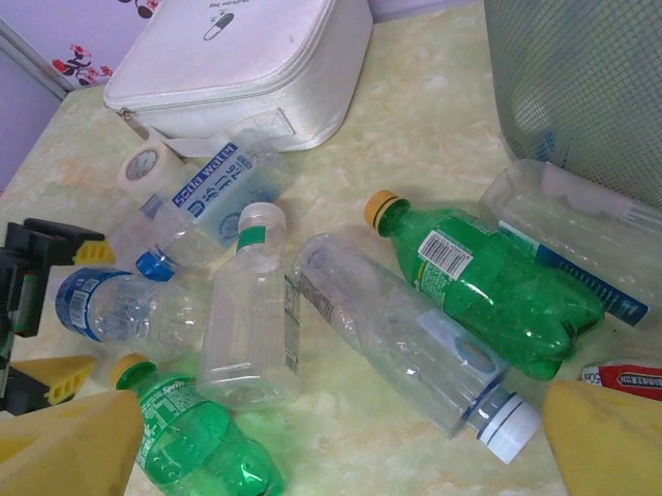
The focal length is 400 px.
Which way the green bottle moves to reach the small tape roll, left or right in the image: left.
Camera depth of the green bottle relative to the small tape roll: closer.
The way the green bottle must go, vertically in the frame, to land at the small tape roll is up.
